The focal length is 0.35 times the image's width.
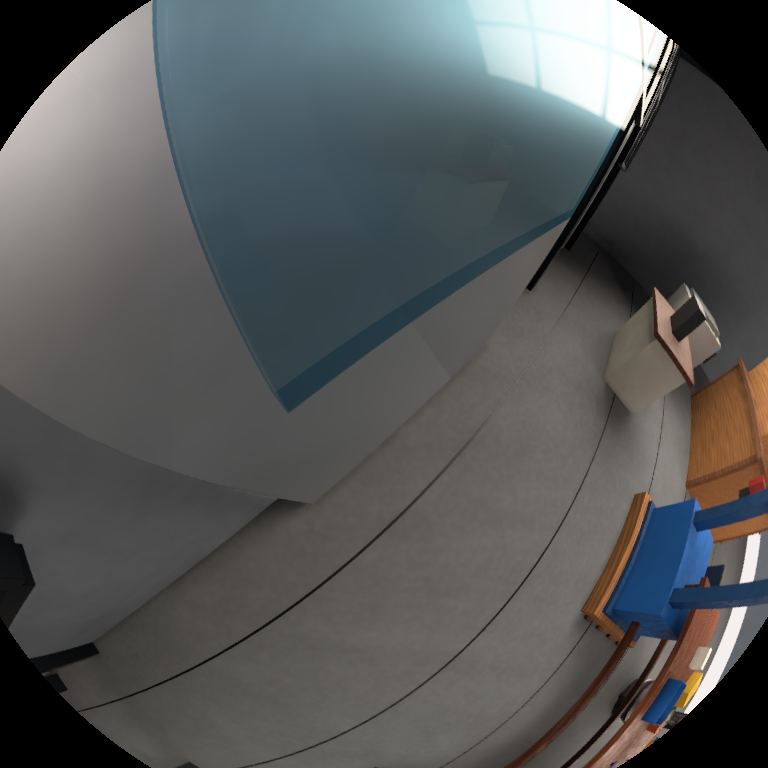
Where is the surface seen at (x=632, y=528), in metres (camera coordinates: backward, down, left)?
(-1.239, 1.116, -1.920)

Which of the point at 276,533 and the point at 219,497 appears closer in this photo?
the point at 219,497

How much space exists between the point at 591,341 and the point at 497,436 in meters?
1.685

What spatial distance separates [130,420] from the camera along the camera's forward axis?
0.140 metres

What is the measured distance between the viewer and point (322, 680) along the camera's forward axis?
806 mm

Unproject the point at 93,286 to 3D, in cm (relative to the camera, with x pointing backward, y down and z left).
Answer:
(-7.0, -4.8, 14.2)

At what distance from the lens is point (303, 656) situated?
0.875m

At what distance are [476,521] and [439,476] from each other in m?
0.353

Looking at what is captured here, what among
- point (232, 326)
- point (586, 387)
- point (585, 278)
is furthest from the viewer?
point (585, 278)

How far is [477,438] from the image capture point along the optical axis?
157.3 cm

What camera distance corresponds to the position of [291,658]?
855mm

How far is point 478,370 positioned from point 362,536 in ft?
4.240

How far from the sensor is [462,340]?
0.983 m

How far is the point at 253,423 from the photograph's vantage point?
0.295 metres

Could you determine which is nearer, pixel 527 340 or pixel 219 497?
pixel 219 497

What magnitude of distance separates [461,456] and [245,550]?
1337 millimetres

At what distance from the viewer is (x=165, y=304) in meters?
0.117

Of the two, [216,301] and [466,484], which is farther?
[466,484]

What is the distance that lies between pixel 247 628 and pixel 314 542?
2.295 ft

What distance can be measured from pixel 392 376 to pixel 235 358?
43.5 centimetres

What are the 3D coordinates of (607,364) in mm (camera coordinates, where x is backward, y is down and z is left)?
(-2066, -196, -2245)

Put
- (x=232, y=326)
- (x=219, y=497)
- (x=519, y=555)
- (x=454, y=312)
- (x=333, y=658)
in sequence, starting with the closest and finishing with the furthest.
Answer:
(x=232, y=326), (x=454, y=312), (x=219, y=497), (x=333, y=658), (x=519, y=555)

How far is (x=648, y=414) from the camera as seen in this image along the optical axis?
6.185ft
